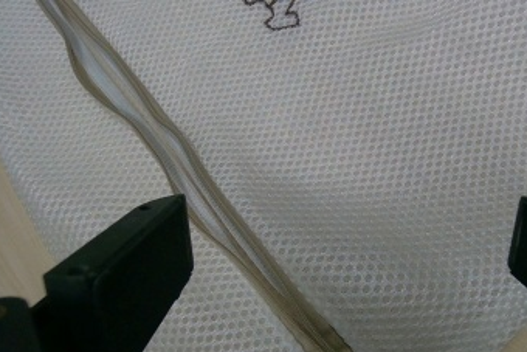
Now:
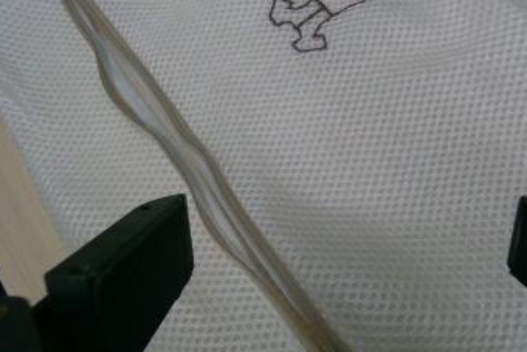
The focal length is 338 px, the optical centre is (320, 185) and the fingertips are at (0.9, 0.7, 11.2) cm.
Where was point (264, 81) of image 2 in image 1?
[238, 61]
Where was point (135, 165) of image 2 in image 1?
[110, 151]
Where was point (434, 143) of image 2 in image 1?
[410, 115]
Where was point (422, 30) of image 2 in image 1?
[395, 2]
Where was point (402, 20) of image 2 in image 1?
out of view
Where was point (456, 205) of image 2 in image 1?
[434, 176]
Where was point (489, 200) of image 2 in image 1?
[466, 169]
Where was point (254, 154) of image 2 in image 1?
[229, 134]
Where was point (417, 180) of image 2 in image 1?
[394, 153]
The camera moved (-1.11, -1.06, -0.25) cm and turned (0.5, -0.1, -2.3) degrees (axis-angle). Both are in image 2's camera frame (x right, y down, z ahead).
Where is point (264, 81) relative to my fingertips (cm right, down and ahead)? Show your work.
In image 1: (238, 61)
Lens distortion: small
Without the rotation = (238, 61) rotated by (-0.5, 0.1, 2.3) degrees = (244, 61)
Shift in x = 244 - 264 = -20 px
Pixels from centre = 244 - 320 = -76 px
Depth = (focal length * move right - pixels from centre * move ahead) / shift = (338 * (-1.11) - (-76) * (-0.25)) / (-20) = (-375.18 - 19) / (-20) = -394.18 / (-20) = 19.7 cm
Right of the camera = (x - centre x) * depth / focal length = (264 - 320) * 19.7 / 338 = -3.3 cm
Down from the camera = (y - centre y) * depth / focal length = (81 - 185) * 19.7 / 338 = -6.1 cm
From the fingertips = (right, down, depth) - fingertips = (-3.3, -6.1, 19.7) - (0.9, 0.7, 11.2) = (-4.2, -6.8, 8.5) cm
Between the fingers? no
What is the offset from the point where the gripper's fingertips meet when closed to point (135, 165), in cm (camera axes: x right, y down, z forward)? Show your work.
In image 1: (110, 151)
Lens distortion: small
Without the rotation = (110, 151) rotated by (-0.5, 0.1, 2.3) degrees = (112, 146)
Shift in x = 112 - 135 = -23 px
Pixels from centre = 112 - 320 = -208 px
Depth = (focal length * move right - pixels from centre * move ahead) / shift = (338 * (-1.11) - (-208) * (-0.25)) / (-23) = (-375.18 - 52) / (-23) = -427.18 / (-23) = 18.6 cm
Right of the camera = (x - centre x) * depth / focal length = (135 - 320) * 18.6 / 338 = -10.2 cm
Down from the camera = (y - centre y) * depth / focal length = (165 - 185) * 18.6 / 338 = -1.1 cm
From the fingertips = (right, down, depth) - fingertips = (-10.2, -1.1, 18.6) - (0.9, 0.7, 11.2) = (-11.1, -1.8, 7.4) cm
Between the fingers? no
